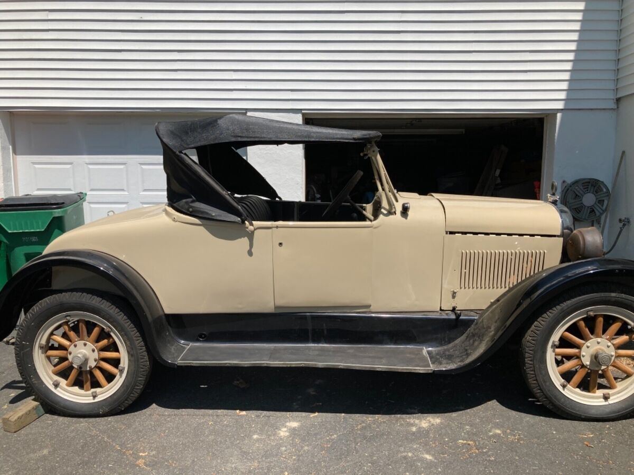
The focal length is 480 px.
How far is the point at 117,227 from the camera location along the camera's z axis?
319cm

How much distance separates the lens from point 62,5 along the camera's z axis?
21.2ft

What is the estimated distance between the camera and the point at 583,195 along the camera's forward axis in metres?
6.36

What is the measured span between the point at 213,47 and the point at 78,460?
17.5ft

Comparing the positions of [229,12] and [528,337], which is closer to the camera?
[528,337]

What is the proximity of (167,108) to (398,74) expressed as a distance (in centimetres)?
316

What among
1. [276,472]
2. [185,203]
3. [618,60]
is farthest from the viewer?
[618,60]

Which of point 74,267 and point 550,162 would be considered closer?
point 74,267

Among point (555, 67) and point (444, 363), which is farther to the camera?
point (555, 67)

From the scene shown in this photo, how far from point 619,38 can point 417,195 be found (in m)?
4.63

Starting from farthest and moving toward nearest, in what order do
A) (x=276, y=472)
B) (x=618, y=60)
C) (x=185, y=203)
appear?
(x=618, y=60)
(x=185, y=203)
(x=276, y=472)

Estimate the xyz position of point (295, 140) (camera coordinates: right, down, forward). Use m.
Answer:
(-0.14, -0.62, 3.11)

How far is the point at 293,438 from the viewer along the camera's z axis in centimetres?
290

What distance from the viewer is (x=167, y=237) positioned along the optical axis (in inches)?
124

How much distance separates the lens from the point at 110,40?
6504mm

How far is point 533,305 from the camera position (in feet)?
9.36

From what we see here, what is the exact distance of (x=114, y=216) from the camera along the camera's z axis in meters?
3.69

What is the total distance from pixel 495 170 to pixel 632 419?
6.33 meters

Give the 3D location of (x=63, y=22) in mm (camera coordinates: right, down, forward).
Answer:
(-3405, -2888, 6500)

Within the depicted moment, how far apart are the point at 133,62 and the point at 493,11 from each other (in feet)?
15.8

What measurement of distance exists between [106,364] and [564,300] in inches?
114

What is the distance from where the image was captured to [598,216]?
6.39m

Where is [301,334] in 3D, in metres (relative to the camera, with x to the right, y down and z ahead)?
(-0.10, 0.65, 3.24)
